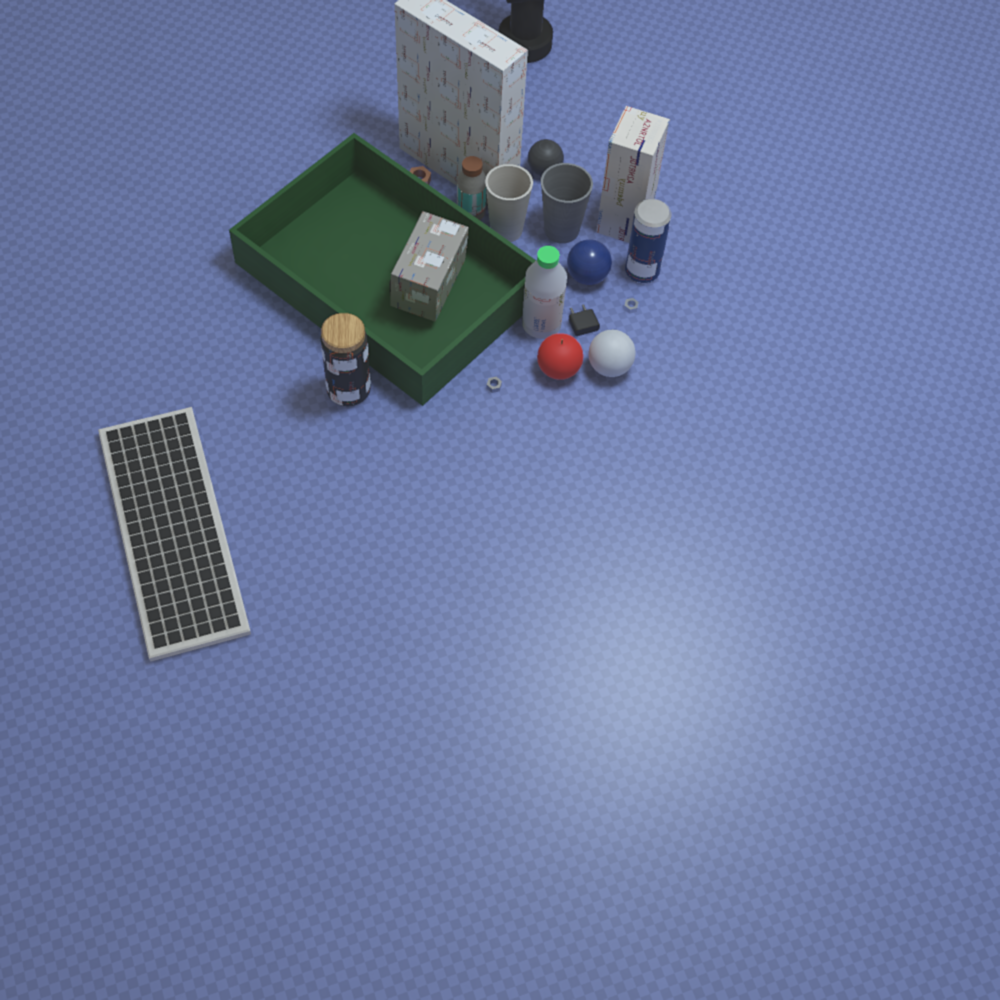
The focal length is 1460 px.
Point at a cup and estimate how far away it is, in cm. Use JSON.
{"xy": [508, 199], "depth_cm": 212.3}
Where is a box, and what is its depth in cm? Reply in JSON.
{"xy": [428, 266], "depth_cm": 206.5}
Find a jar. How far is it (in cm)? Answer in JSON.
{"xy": [345, 359], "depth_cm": 195.7}
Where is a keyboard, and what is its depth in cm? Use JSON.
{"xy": [173, 534], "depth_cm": 193.4}
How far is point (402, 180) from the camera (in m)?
2.202
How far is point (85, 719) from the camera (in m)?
1.816
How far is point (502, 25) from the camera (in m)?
2.405
